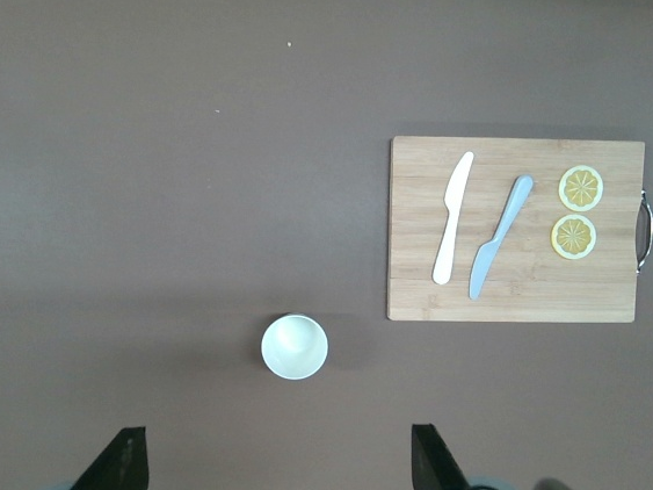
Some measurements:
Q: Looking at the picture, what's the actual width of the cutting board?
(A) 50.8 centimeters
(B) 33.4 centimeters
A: (B) 33.4 centimeters
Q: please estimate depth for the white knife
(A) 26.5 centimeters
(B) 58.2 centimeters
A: (B) 58.2 centimeters
